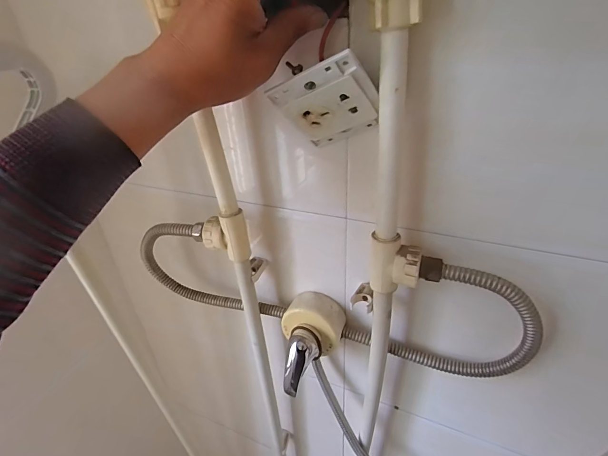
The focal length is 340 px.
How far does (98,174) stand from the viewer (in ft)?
0.796

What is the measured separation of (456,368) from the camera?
39.5 cm

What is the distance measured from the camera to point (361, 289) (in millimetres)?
402

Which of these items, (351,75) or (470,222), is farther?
(470,222)

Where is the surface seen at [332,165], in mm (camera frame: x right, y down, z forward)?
(30, -65, 353)

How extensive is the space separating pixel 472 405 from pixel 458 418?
43 millimetres

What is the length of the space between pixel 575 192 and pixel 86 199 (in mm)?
368

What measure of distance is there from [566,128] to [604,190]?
5.3 centimetres

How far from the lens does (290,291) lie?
1.522 ft

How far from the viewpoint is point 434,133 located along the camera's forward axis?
0.987 ft

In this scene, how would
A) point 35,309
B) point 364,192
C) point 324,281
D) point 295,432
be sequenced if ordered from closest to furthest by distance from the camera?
point 364,192
point 324,281
point 35,309
point 295,432

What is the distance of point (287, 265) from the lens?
0.449m

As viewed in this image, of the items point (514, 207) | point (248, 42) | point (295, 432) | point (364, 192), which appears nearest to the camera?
point (248, 42)

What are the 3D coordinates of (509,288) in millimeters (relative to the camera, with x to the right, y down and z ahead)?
(184, 54, 303)

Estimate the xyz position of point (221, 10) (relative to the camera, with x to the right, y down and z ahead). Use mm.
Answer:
(-53, -140, 217)

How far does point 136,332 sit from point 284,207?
0.477m

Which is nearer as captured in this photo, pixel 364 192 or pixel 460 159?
pixel 460 159

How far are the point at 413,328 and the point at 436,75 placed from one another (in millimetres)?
282

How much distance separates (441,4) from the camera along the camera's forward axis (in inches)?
9.84

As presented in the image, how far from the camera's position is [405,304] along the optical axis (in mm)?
397

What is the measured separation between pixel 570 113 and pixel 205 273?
0.477 m

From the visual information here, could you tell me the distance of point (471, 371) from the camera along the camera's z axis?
0.382m
